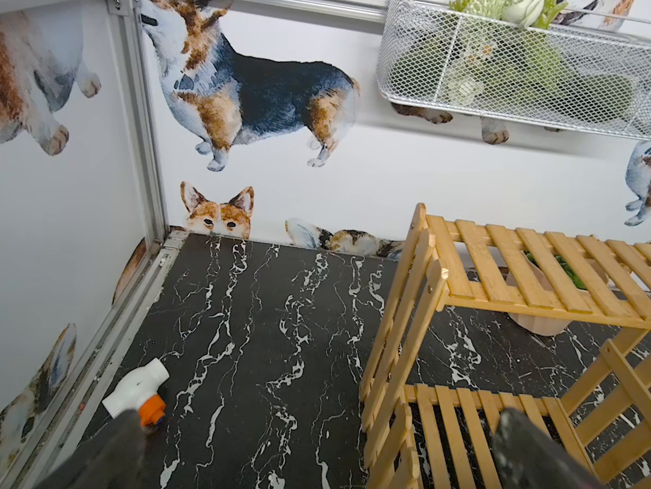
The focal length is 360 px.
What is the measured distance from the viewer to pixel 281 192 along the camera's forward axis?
0.685m

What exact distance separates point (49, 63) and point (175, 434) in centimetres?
42.5

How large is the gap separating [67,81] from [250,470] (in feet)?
1.583

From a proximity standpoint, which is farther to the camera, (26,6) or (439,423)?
(439,423)

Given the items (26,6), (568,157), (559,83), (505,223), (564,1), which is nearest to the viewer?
(26,6)

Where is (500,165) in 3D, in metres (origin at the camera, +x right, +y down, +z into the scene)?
(0.319, -0.137, 0.650)

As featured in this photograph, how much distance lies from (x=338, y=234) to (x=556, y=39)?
0.457m

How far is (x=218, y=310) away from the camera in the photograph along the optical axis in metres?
0.580

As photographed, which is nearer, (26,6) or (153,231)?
(26,6)

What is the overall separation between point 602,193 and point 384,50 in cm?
51.6

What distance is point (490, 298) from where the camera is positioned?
0.273 metres

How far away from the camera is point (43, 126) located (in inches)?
15.48

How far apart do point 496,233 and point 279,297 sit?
0.384m

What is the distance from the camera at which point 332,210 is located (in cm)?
70.7

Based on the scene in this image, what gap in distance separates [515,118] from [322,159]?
312 millimetres

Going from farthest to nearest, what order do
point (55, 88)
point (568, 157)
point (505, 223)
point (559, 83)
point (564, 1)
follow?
point (505, 223) > point (568, 157) > point (564, 1) > point (559, 83) > point (55, 88)

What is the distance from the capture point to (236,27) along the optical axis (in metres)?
0.524

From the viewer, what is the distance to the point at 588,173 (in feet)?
2.161

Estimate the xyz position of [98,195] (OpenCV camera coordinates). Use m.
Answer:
(-0.334, -0.069, 0.518)

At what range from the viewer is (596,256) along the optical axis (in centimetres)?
33.4

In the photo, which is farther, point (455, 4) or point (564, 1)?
point (564, 1)

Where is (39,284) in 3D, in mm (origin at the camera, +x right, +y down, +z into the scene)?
(-342, 44, 426)

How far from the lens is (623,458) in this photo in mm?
421
